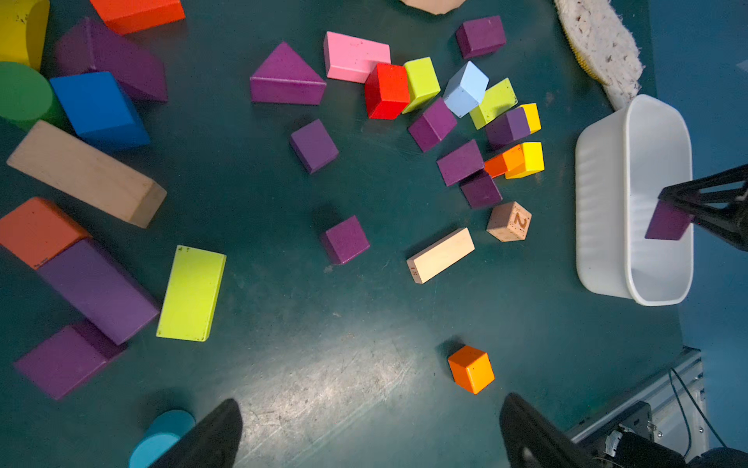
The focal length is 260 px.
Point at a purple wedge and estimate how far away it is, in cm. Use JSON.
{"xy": [286, 77], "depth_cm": 19.4}
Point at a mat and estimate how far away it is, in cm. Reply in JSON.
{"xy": [323, 365], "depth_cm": 23.0}
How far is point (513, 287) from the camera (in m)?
0.319
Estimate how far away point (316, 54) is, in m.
0.232
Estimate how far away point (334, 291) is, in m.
0.235
